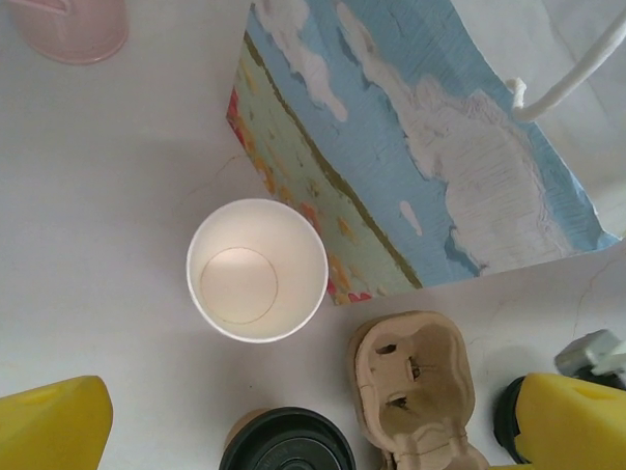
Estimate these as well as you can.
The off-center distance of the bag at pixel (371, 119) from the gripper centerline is 0.031 metres right.
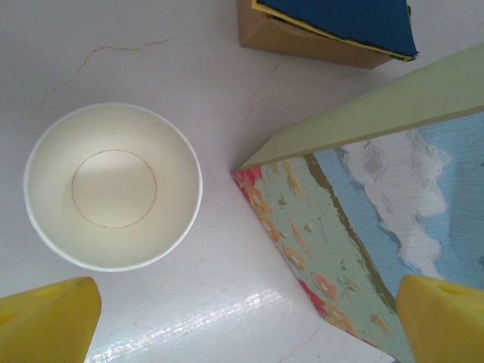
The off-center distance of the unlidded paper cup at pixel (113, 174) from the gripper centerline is 0.104 metres left.
